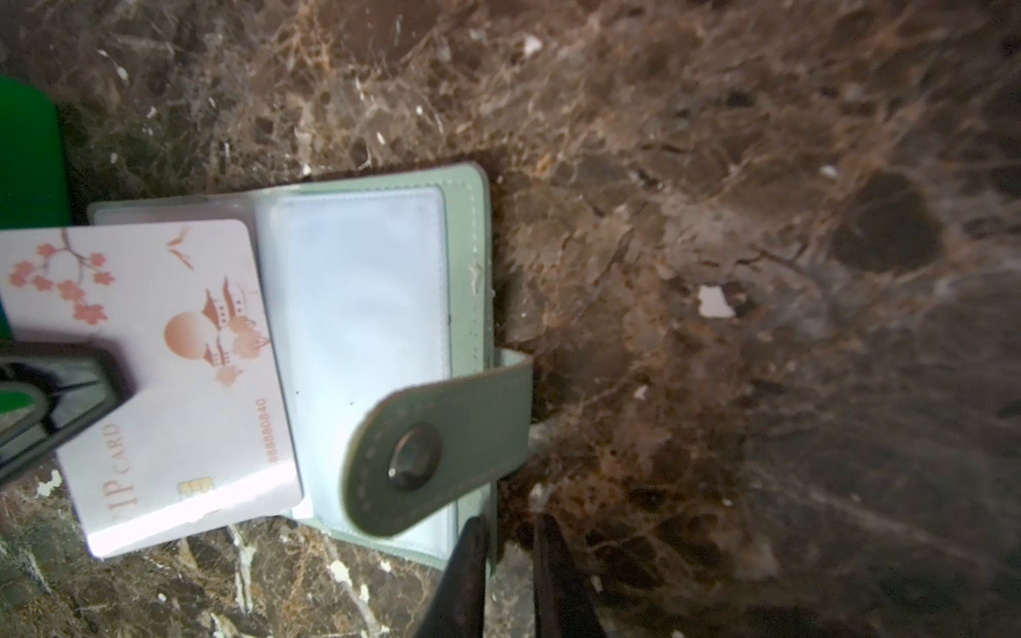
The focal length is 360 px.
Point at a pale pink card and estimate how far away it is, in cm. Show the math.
Location: (182, 466)
Opposite edges: (116, 226), (179, 537)
Apparent size = √((179 - 116)² + (537 - 226)²) = 317 px
Actual size ≈ 8.5 cm
Distance = focal length × actual size / apparent size = 360 × 8.5 / 317 = 9.7 cm
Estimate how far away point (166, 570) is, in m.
0.166
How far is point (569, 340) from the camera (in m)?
0.089
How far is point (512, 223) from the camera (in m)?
0.090
